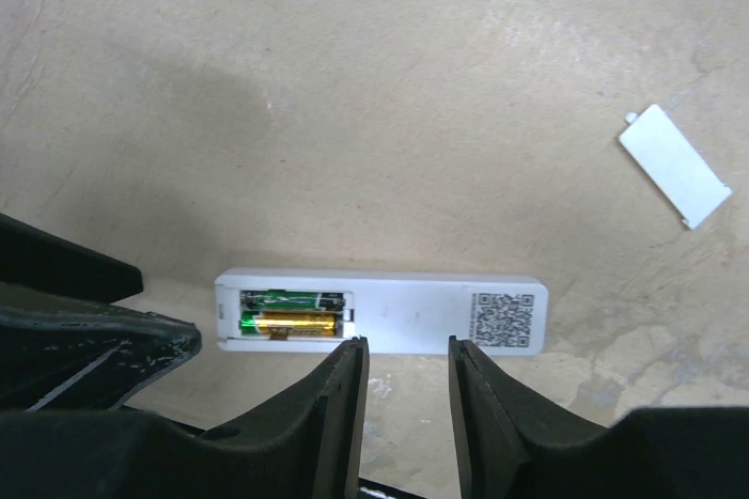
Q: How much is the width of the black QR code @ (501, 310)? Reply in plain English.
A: The width of the black QR code @ (501, 310) is 1.1 inches.
